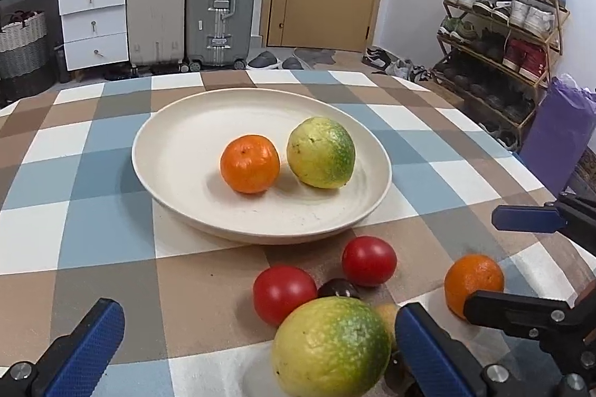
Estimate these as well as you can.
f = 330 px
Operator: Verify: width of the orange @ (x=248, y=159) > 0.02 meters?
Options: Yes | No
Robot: Yes
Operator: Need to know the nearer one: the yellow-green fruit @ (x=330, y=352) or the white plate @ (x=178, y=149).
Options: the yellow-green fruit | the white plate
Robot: the yellow-green fruit
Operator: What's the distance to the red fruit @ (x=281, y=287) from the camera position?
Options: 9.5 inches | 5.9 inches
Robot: 5.9 inches
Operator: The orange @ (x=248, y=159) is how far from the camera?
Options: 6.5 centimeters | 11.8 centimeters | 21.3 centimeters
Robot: 21.3 centimeters
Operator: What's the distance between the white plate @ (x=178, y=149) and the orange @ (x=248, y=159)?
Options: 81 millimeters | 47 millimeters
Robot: 81 millimeters
